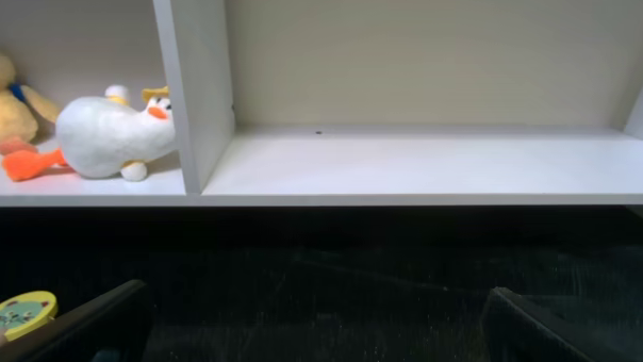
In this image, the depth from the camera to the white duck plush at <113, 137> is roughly 31 centimetres.
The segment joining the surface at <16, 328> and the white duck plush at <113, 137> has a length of 17 centimetres.
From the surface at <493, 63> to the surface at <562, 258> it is 25 centimetres.
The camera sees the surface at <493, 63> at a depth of 46 centimetres.
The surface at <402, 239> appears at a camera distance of 41 centimetres.
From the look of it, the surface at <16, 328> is 26 centimetres from the camera.
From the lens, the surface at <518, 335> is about 8 centimetres away.
